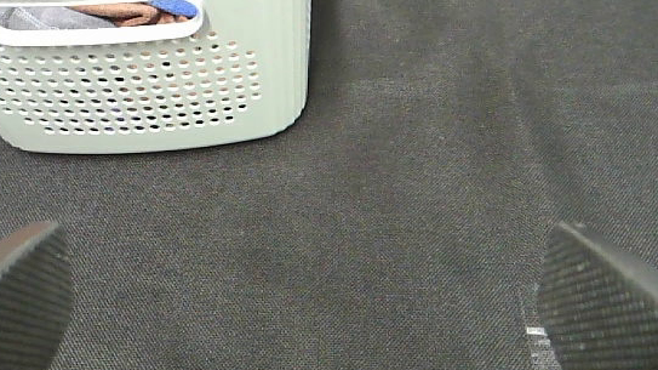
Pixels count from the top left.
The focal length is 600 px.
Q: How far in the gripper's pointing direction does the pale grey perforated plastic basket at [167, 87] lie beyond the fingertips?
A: 0.258 m
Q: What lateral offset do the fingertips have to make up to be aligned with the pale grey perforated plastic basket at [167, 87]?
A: left by 0.086 m
